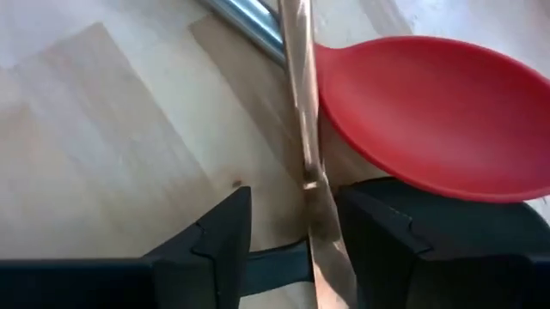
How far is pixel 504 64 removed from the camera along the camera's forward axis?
10.9cm

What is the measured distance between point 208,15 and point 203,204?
88mm

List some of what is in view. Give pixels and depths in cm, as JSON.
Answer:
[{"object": "metal shaft", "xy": [245, 21], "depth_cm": 12.9}, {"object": "thin pale handle", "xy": [306, 129], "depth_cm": 11.6}]

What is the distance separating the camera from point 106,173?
4.76 inches

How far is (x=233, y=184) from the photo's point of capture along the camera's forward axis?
0.426ft

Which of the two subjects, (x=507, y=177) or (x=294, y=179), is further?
(x=294, y=179)

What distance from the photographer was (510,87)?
108mm

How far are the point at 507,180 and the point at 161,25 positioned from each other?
0.502 ft

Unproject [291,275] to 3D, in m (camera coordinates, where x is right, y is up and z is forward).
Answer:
(0.007, -0.050, 0.113)

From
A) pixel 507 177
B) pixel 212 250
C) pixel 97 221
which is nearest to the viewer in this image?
pixel 212 250

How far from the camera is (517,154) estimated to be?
4.02 inches

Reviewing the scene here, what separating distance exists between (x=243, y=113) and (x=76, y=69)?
0.244 feet

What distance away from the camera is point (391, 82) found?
0.116 m

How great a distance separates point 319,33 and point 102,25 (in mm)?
100

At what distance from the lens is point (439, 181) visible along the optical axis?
9.9 cm

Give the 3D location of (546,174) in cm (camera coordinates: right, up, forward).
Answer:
(9.5, -0.8, 9.7)

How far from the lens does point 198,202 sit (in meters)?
0.127
